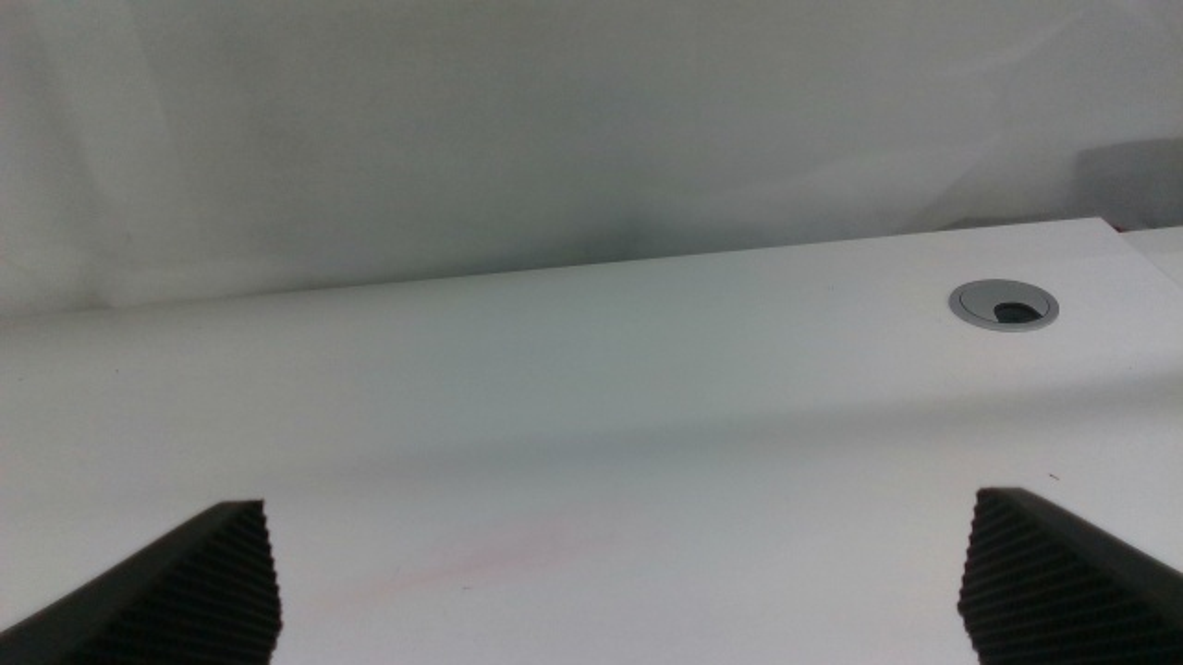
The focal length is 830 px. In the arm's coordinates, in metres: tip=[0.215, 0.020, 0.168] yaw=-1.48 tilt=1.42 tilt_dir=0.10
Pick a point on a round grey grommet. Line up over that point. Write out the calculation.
Round grey grommet: at (1004, 305)
Spot straight below the gripper: below the picture
Error right in the picture: about 0.213 m
Error up in the picture: about 0.337 m
Picture right, in the arm's axes = (cos(yaw), sin(yaw)) = (cos(-1.48), sin(-1.48)) = (0.091, -0.996)
Picture up, in the arm's axes = (-sin(yaw), cos(yaw)) = (0.996, 0.091)
Move = error right * picture right + error up * picture up = 0.213 * (0.091, -0.996) + 0.337 * (0.996, 0.091) = (0.355, -0.181) m
New position = tip + move = (0.215, 0.020) + (0.355, -0.181) = (0.570, -0.161) m
Distance to move = sqrt(0.355^2 + (-0.181)^2) = 0.398 m
Lined up to begin with (within 0.02 m)? 0.398 >= 0.02, so no
